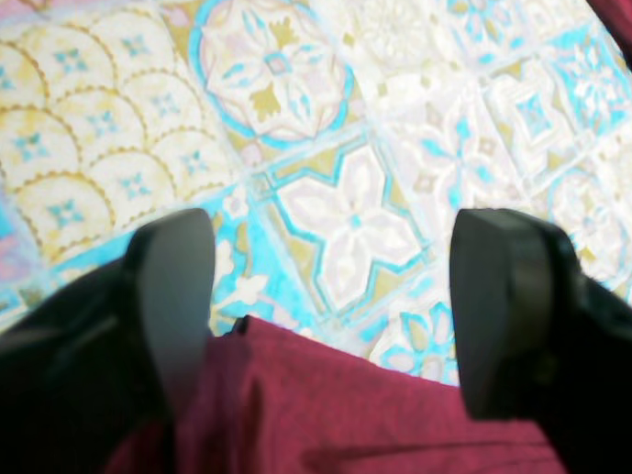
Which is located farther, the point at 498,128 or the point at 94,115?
the point at 498,128

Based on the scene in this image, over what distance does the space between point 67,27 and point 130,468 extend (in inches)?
6.99

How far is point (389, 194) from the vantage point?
0.892 ft

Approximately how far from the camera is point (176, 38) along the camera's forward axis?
240 millimetres

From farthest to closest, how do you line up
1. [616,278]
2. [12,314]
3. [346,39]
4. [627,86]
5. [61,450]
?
[627,86] > [616,278] > [346,39] > [12,314] > [61,450]

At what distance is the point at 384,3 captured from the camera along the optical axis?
307mm

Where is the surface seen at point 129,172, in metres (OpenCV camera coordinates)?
(-0.077, -0.026, 0.215)

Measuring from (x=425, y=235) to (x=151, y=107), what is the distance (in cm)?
15.2

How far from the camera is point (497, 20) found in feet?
1.159

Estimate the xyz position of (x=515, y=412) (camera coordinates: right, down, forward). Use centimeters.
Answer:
(3.5, 3.1, 8.4)

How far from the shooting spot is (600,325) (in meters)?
0.070

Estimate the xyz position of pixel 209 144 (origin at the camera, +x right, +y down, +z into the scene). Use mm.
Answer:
(-48, -41, 233)

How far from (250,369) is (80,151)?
4.36 inches

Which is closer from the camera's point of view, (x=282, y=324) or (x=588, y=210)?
(x=282, y=324)

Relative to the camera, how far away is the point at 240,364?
0.637 feet

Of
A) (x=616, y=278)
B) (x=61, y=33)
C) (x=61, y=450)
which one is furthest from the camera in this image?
(x=616, y=278)

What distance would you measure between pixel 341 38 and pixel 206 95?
0.296ft

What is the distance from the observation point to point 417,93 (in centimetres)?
30.0

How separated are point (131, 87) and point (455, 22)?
216 mm

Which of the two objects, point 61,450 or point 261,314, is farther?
point 261,314

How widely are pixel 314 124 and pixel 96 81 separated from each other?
0.328ft

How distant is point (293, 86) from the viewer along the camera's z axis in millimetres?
262

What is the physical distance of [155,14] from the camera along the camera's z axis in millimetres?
238
